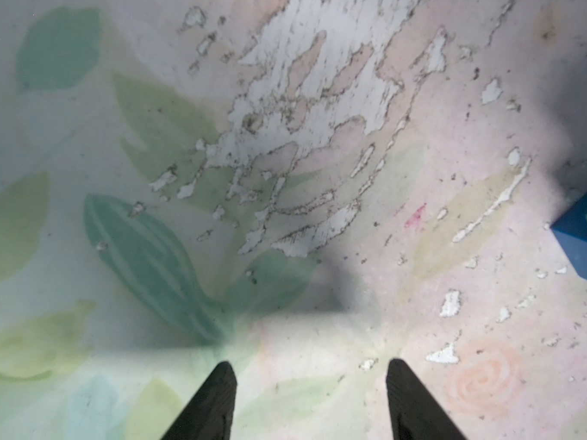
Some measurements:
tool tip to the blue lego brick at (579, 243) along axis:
2.9 centimetres
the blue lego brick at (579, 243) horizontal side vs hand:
right
